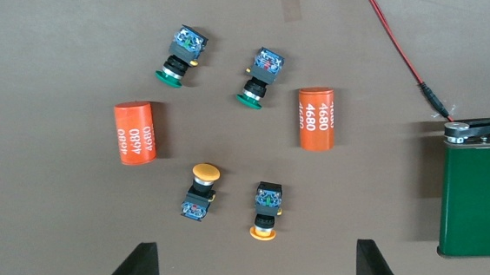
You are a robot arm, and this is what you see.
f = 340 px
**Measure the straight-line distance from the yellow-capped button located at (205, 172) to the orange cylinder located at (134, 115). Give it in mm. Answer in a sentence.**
The segment joining the yellow-capped button located at (205, 172) and the orange cylinder located at (134, 115) has a length of 123 mm.

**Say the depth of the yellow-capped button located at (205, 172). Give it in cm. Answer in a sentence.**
Relative to the camera, the yellow-capped button located at (205, 172) sits at a depth of 47.7 cm.

